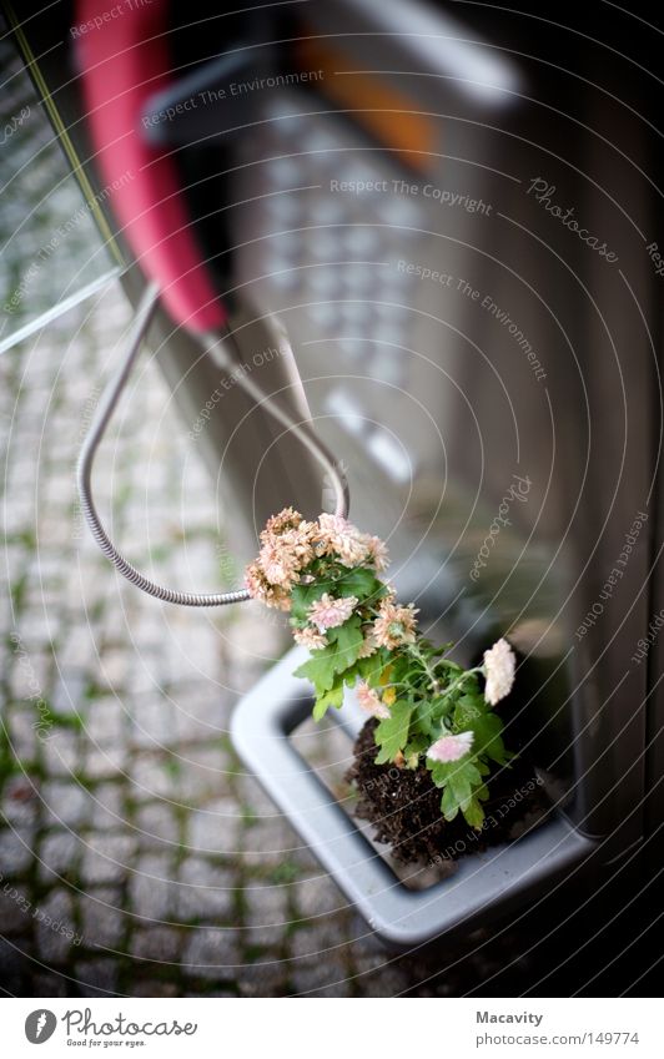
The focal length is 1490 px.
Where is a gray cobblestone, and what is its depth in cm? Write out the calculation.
Pixel: (154, 887)
Opposite edges: (150, 921), (154, 853)
Span in the image = sqrt((154 - 150)**2 + (921 - 853)**2) = 68 px
True span ~ 8.0 cm
Distance = focal length * true span / span in the image = 1490 * 8.0 / 68 = 175.3 cm
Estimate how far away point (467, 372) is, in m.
1.244
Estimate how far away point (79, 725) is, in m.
1.886
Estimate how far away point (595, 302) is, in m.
1.109
